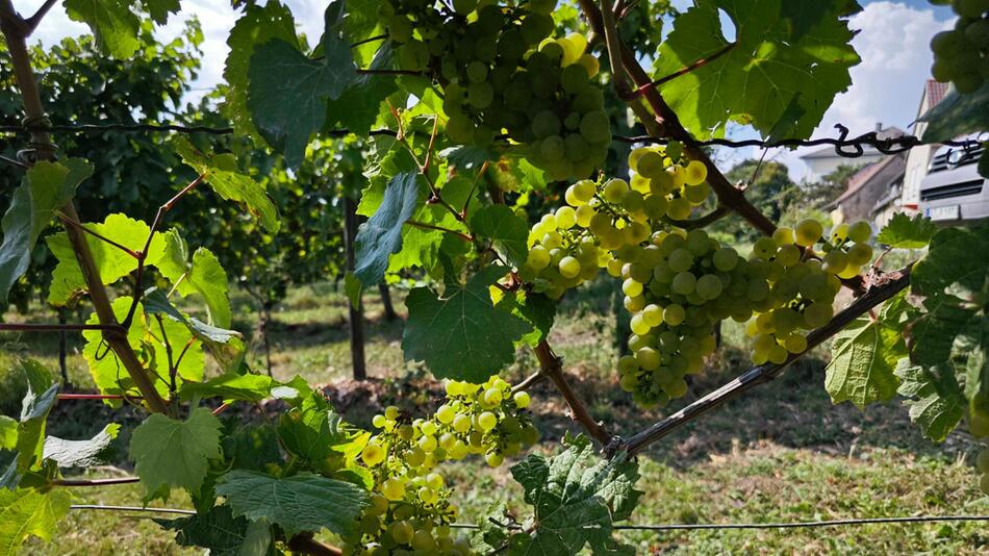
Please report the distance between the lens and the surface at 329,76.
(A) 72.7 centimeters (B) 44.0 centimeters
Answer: (B)
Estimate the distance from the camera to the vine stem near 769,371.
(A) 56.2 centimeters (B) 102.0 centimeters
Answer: (A)
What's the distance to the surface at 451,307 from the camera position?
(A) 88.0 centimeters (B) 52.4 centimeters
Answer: (B)
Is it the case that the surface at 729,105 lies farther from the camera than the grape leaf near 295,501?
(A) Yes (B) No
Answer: (A)
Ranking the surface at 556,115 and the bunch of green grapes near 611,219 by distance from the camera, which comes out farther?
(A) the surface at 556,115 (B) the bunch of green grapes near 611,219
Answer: (B)
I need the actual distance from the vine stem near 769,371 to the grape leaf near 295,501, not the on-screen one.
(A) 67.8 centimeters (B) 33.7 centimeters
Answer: (B)
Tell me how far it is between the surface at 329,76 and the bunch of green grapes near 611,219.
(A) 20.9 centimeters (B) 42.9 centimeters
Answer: (A)
